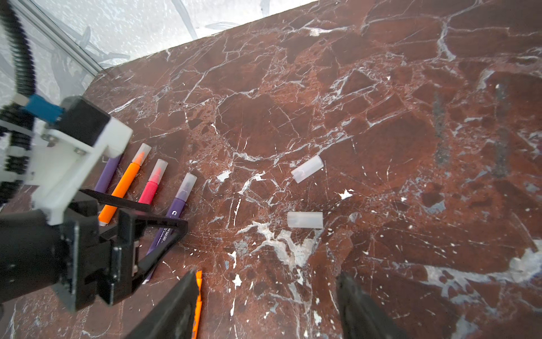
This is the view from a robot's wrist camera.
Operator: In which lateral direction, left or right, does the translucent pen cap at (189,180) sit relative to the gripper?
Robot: Going by the photo, left.
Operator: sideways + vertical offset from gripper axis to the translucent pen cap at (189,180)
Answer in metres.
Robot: Aligning the claw with the translucent pen cap at (189,180) in gripper coordinates takes 0.108 m to the left and 0.043 m down.
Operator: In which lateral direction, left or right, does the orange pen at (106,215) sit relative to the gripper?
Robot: Going by the photo, left.
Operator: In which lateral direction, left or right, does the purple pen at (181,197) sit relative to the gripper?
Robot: Going by the photo, left.
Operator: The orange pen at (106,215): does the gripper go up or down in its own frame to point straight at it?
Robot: In the gripper's frame, the vertical direction toward the orange pen at (106,215) is down.
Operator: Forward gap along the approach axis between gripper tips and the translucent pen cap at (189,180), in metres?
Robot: The translucent pen cap at (189,180) is 0.169 m ahead.
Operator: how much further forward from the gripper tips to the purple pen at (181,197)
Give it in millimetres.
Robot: Approx. 152 mm.
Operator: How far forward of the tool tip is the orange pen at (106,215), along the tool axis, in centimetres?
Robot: Close to 16.6 cm.
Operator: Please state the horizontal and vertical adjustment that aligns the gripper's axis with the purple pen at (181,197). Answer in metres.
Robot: In the gripper's own frame, pointing the fingers straight at the purple pen at (181,197) calls for a shift of 0.114 m to the left and 0.057 m down.
